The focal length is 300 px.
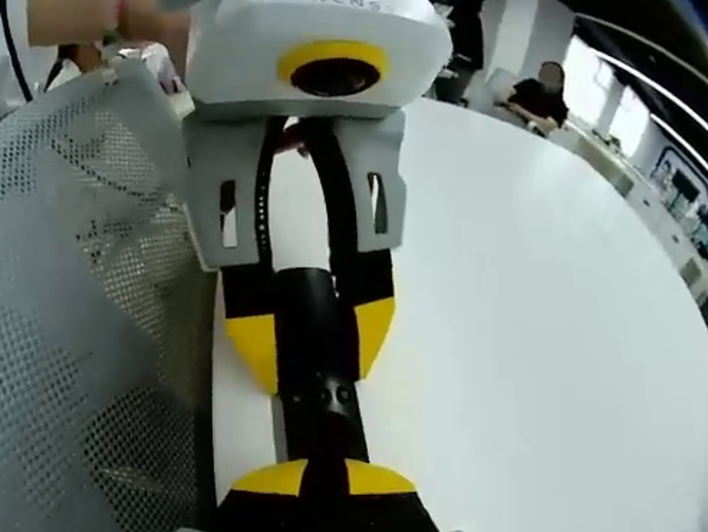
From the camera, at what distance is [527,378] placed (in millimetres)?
179

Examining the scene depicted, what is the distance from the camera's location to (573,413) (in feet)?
0.54

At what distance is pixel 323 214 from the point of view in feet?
0.84

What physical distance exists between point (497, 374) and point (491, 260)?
0.12m

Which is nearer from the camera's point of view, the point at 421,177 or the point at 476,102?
the point at 421,177

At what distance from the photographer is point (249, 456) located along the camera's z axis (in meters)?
0.12

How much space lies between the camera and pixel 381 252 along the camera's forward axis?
137mm

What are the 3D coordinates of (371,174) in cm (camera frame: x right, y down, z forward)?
(0.8, -4.1, 13.1)

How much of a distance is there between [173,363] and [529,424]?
0.24 meters

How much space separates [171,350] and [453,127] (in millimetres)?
596

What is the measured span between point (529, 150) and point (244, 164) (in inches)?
28.71

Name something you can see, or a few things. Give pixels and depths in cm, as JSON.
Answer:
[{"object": "remote control", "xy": [322, 413], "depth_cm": 12.6}]

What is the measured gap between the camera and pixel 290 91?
8.5 centimetres

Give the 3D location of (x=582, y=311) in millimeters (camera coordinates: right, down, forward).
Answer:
(235, 34, 244)

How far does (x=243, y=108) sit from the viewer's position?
9.3 cm

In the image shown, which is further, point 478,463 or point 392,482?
point 478,463

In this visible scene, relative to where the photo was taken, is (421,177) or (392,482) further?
(421,177)

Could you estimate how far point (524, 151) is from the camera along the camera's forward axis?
582mm
